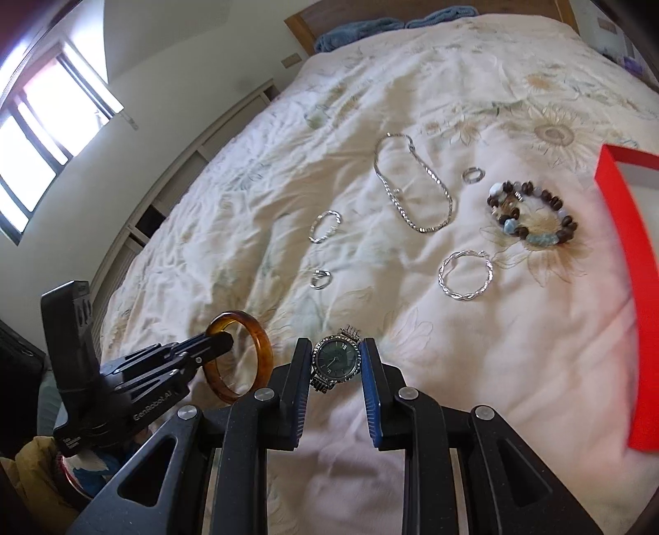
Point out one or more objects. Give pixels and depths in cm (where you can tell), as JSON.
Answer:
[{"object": "twisted silver bangle", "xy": [465, 275]}, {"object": "small ring", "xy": [320, 279]}, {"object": "red box", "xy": [640, 274]}, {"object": "green-faced watch", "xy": [337, 359], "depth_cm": 11.6}, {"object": "chain necklace", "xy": [416, 185]}, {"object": "beaded bracelet", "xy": [531, 217]}]

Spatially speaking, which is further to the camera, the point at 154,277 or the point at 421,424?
the point at 154,277

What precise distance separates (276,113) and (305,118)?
0.427m

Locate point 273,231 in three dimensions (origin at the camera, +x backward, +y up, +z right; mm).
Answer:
(-273, 54, -69)

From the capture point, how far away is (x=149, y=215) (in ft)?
3.644

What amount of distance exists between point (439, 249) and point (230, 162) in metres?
0.674

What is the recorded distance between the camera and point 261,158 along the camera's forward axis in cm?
41.2

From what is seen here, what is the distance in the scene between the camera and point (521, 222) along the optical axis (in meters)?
0.145

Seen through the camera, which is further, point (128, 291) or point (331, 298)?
point (128, 291)

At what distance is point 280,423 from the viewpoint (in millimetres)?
68

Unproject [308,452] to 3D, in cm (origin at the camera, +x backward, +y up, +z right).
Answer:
(-12.4, -10.1, -1.6)

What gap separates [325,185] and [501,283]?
0.214m

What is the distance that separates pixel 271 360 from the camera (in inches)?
6.85

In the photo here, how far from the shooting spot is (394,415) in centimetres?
7.2

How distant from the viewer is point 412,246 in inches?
7.54

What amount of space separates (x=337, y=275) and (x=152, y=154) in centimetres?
149.3

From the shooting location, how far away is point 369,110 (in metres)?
0.308

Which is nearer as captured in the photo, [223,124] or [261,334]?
[261,334]
